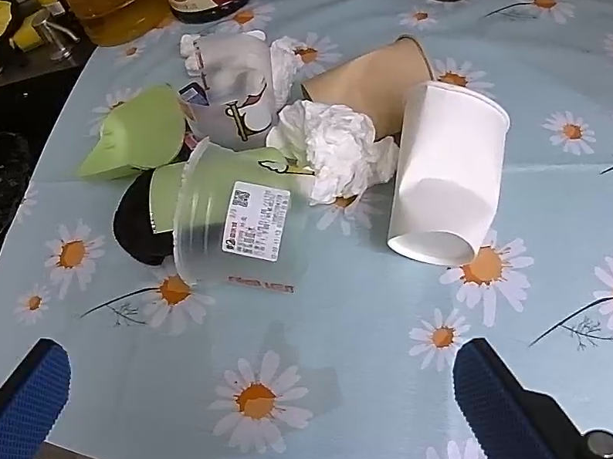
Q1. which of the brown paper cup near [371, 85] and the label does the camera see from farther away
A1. the brown paper cup

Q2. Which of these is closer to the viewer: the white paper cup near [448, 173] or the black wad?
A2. the white paper cup

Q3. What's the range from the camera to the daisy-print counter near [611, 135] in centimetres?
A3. 28.0 cm

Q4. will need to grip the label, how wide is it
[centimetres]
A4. 3.1 cm

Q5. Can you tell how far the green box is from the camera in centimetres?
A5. 37.3 cm

